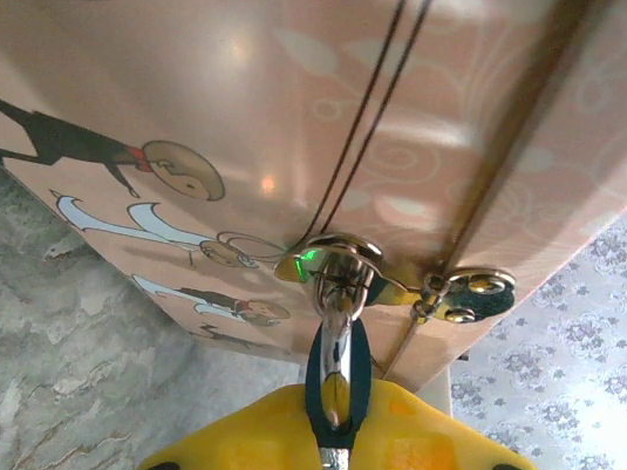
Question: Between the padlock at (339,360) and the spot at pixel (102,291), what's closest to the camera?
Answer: the padlock at (339,360)

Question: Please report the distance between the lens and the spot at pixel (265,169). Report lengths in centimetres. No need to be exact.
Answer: about 7 cm

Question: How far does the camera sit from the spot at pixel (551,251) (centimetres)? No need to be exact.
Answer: about 7 cm

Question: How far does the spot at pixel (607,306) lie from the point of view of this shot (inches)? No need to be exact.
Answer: about 23 in

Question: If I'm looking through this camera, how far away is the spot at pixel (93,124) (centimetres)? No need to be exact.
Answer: about 6 cm

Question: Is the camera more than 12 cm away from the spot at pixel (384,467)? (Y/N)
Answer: N

